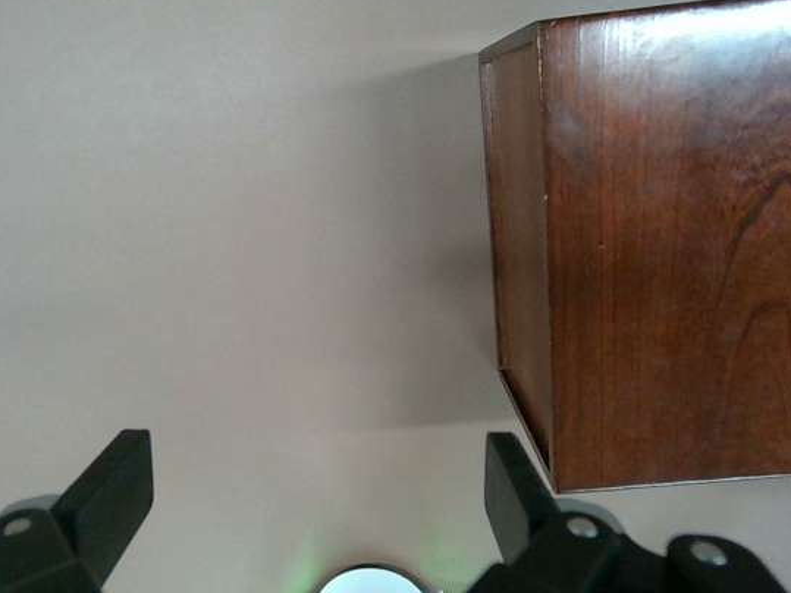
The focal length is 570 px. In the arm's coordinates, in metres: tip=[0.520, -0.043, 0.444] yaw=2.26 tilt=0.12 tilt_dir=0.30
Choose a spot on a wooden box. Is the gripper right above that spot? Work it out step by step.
Wooden box: pixel (653, 131)
Spot straight below the gripper: (363, 222)
Gap right in the image ≈ 0.199 m
Gap up in the image ≈ 0.092 m
Image right, in the arm's axes = (cos(yaw), sin(yaw)) = (cos(2.26), sin(2.26)) = (-0.636, 0.772)
Image up, in the arm's axes = (-sin(yaw), cos(yaw)) = (-0.772, -0.636)
Move = gap right · image right + gap up · image up = 0.199 · (-0.636, 0.772) + 0.092 · (-0.772, -0.636) = (-0.198, 0.095) m
Target = tip + move = (0.520, -0.043) + (-0.198, 0.095) = (0.322, 0.052) m
Length of the move = √((-0.198)² + 0.095²) = 0.220 m
Lined up (within 0.02 m)? 0.220 ≥ 0.02, so no
